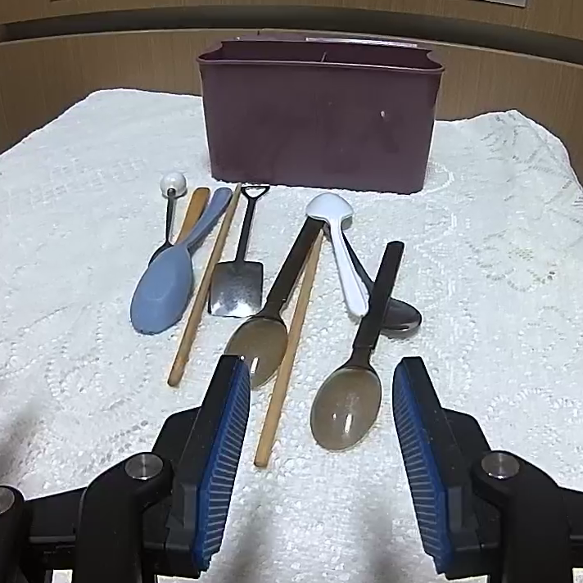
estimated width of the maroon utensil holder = 17.9cm
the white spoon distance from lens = 37.4cm
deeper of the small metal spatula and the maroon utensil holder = the maroon utensil holder
